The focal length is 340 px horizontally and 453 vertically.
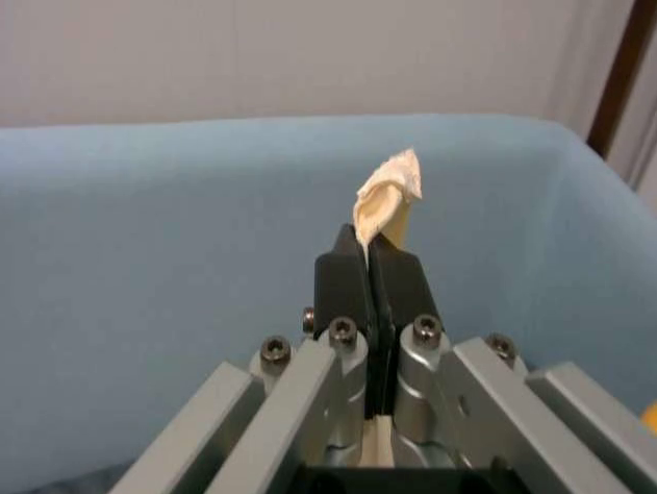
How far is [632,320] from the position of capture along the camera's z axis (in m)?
0.558

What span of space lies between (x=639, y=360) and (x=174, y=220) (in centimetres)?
74.6

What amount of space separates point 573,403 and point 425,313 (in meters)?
0.036

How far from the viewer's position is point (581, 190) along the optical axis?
62.7 cm

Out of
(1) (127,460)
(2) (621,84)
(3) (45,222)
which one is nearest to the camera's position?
(3) (45,222)

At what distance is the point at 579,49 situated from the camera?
74.2cm

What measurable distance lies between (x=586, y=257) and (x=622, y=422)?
69.7 cm

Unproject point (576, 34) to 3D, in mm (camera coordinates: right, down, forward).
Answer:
(537, -344, 727)

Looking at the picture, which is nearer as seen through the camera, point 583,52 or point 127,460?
point 127,460

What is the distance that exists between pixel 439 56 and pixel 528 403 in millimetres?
683

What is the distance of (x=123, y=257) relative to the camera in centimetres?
44.4

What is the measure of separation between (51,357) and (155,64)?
1.121 ft

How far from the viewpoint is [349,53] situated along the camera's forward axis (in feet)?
1.947

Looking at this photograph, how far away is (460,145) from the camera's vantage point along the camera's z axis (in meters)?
0.594

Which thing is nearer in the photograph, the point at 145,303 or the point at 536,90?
the point at 145,303

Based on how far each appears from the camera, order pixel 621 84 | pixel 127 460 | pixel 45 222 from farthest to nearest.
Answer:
pixel 621 84 → pixel 127 460 → pixel 45 222

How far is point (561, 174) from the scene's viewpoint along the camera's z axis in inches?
25.65

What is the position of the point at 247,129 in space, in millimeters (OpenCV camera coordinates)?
(-122, -132, 507)

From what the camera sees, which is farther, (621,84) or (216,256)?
(621,84)

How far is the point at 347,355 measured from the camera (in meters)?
0.086

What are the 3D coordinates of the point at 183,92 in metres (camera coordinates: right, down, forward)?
(-0.229, -0.183, 0.531)

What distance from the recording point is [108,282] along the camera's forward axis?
445mm

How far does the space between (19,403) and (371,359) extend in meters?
0.570
